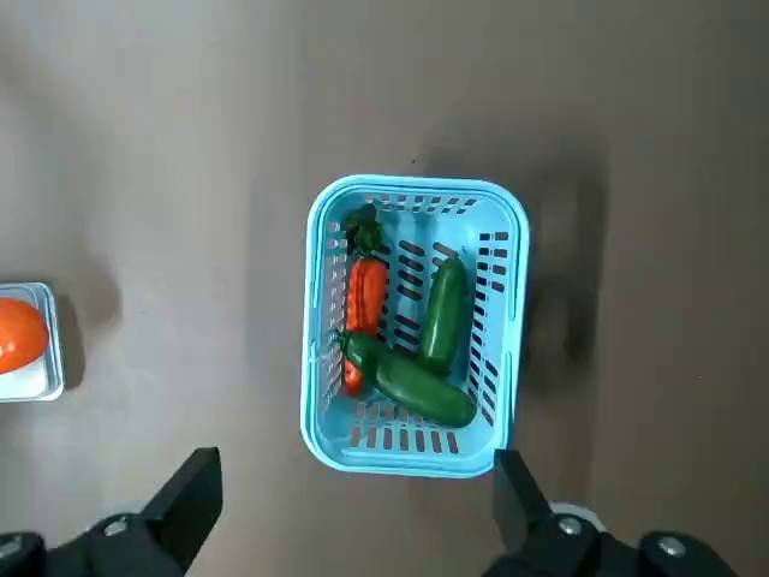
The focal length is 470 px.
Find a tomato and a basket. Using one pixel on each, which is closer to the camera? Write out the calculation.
Tomato: pixel (22, 325), depth ≈ 50.3 cm
Basket: pixel (434, 219), depth ≈ 56.3 cm
Compare the depths: 50.3 < 56.3
Closer to the camera: tomato
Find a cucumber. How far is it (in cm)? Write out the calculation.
Pixel: (406, 384)
Edges: (391, 400), (414, 362)
Apparent span = √((414 - 391)² + (400 - 362)²) = 44 px
Real span ≈ 4.9 cm
Distance = focal length · real span / apparent span = 470 · 4.9 / 44 = 52.3 cm
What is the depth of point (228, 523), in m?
0.612
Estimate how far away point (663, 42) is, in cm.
53.7
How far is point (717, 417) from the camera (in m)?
0.584
